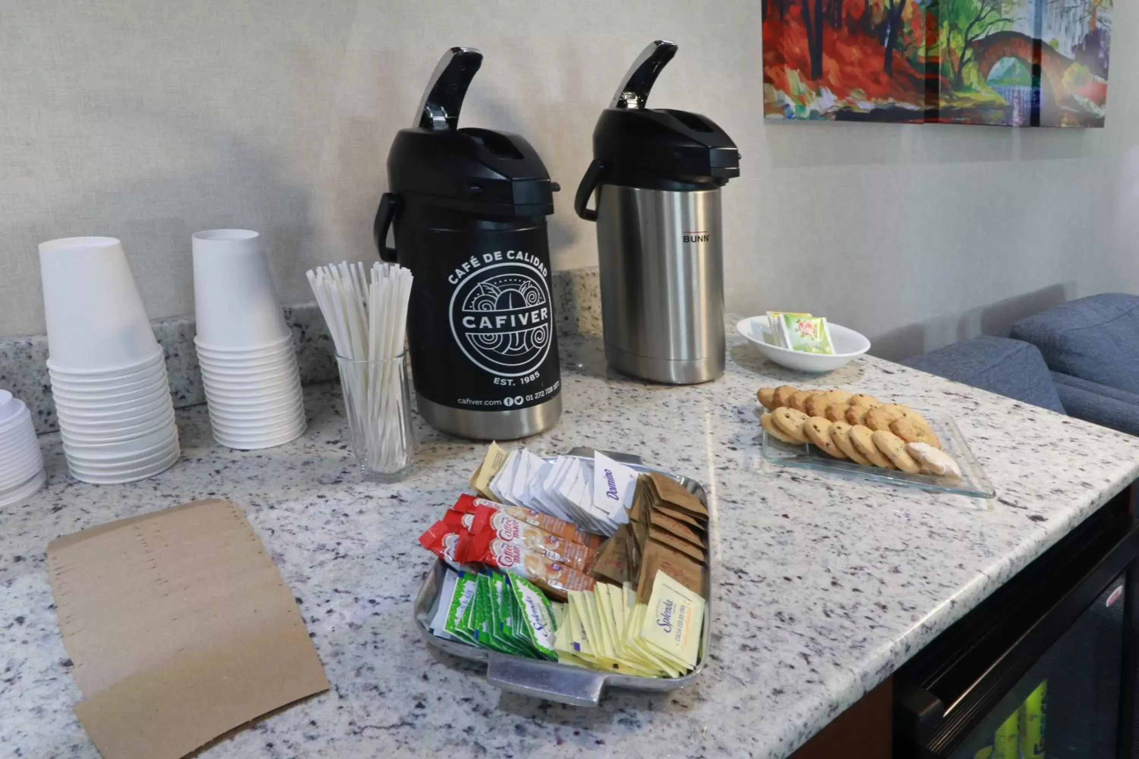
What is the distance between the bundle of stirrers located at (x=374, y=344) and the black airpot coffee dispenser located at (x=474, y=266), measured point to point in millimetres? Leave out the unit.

139

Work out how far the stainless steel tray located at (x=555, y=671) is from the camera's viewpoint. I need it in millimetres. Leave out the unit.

767

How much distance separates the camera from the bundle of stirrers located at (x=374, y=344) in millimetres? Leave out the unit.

1043

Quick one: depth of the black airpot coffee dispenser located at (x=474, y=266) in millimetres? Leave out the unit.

1103

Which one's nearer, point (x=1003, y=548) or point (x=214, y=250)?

point (x=1003, y=548)

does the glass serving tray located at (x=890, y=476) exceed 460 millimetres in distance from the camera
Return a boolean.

true

